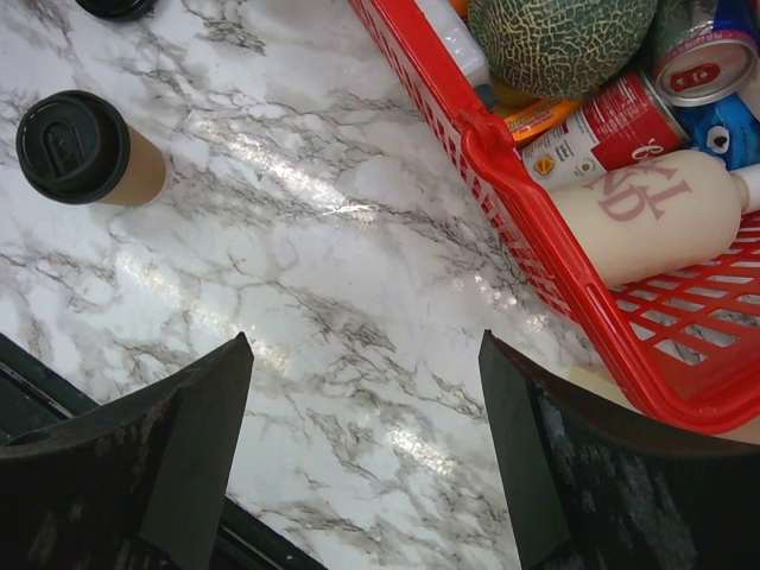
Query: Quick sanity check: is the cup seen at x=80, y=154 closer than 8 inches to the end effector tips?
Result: No
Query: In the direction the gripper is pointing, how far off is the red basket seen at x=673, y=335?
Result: 6 centimeters
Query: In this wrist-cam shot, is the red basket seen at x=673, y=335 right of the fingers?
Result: Yes
